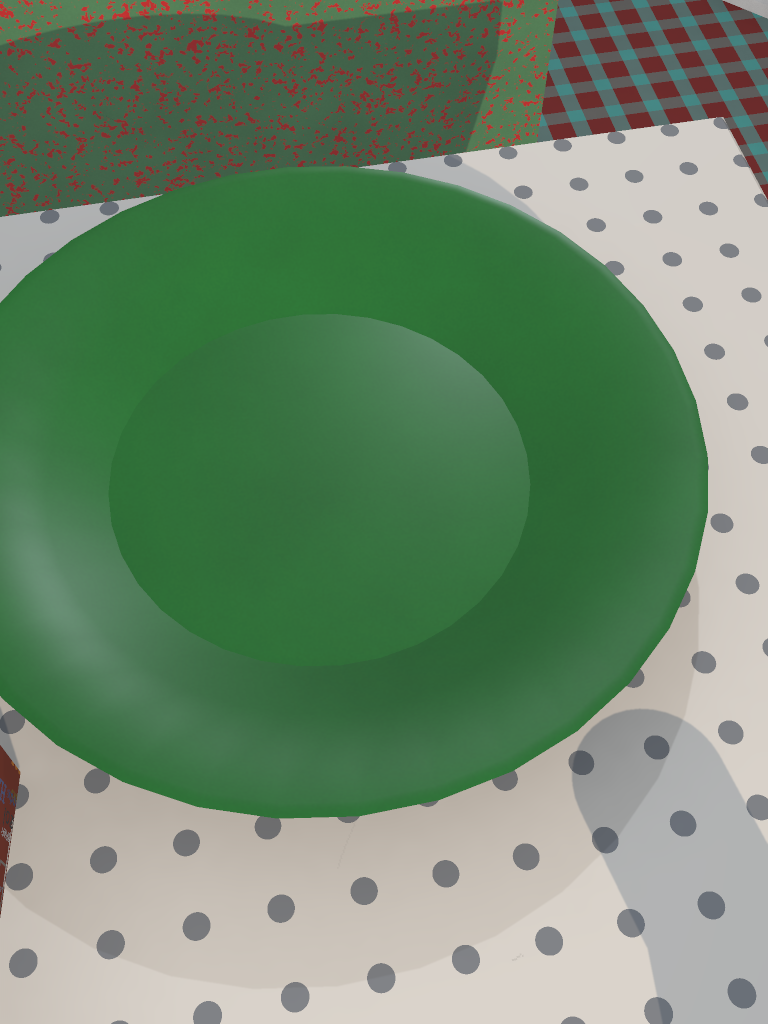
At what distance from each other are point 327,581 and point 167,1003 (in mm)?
96

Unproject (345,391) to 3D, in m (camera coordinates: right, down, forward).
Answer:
(-0.010, -0.031, 0.304)

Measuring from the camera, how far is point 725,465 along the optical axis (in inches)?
11.74

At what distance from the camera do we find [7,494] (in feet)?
0.904

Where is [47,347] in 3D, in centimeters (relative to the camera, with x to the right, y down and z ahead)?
(-8.5, -4.2, 29.8)

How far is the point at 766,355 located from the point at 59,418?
18.7cm

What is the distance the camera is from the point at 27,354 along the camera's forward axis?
0.967 ft

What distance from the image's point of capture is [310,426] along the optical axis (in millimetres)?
298

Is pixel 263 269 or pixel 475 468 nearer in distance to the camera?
pixel 475 468

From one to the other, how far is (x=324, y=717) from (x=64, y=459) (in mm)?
94

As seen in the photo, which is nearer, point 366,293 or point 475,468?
point 475,468

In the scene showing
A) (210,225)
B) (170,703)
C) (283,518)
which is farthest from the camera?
(210,225)

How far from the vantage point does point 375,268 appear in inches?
12.58

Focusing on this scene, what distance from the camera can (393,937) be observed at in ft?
0.777

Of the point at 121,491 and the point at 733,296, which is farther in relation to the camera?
the point at 733,296

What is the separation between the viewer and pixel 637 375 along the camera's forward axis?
292 mm

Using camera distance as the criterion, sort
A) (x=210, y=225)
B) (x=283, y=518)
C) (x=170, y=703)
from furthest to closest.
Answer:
(x=210, y=225) > (x=283, y=518) > (x=170, y=703)

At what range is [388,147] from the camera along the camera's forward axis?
1.921 ft

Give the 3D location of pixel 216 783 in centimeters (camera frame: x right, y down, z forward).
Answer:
(-3.3, 5.4, 23.4)

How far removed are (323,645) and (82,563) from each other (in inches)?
2.34

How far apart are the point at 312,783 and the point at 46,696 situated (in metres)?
0.059

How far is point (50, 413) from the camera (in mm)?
291

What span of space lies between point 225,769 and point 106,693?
0.032 meters
